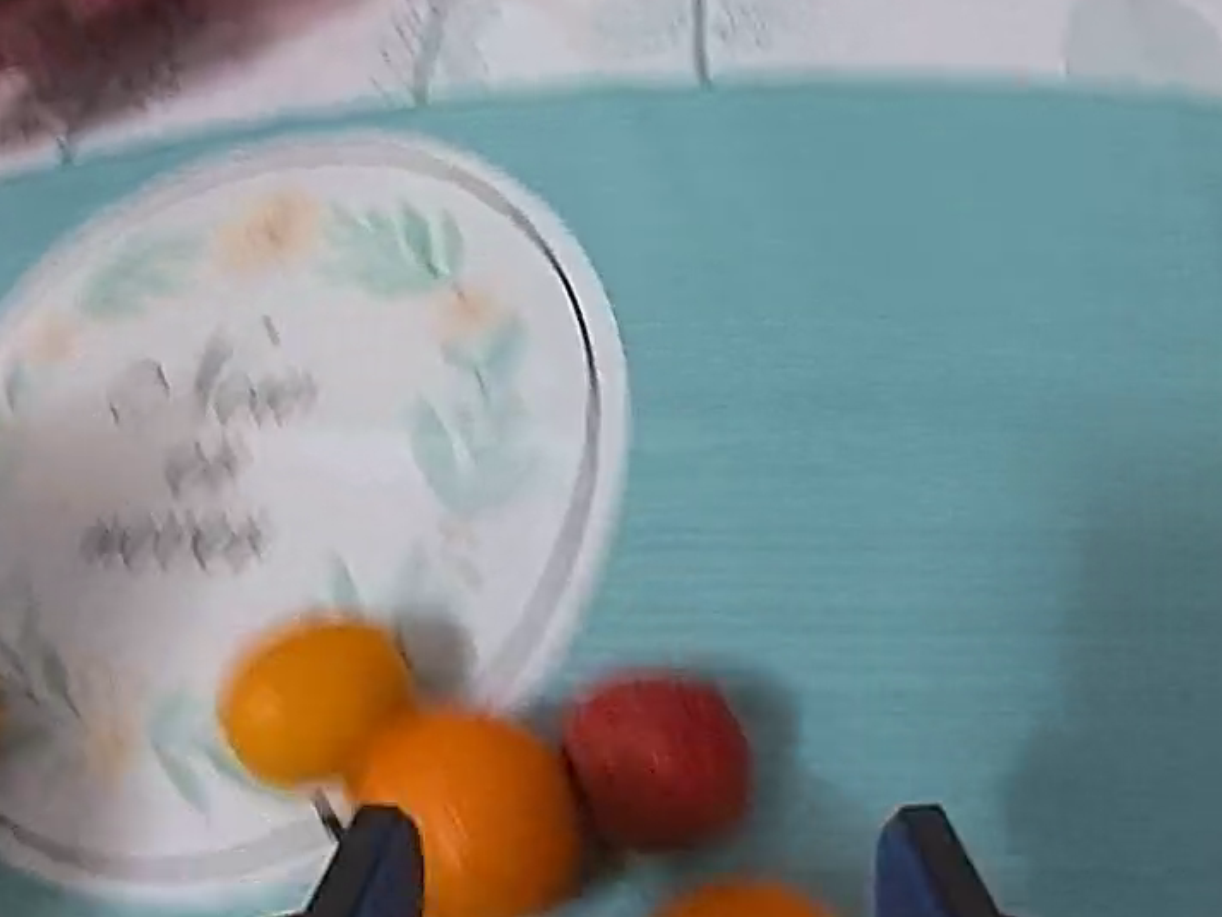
<question>If the image were flipped left-to-right, on which side of the red fruit at (658, 760) would the small orange at (312, 700) be, right or left?</question>
<answer>right</answer>
<question>If the wrist camera were aimed at the small orange at (312, 700), which way should it pan to aim at the red fruit at (658, 760), left or right?</question>
<answer>right</answer>
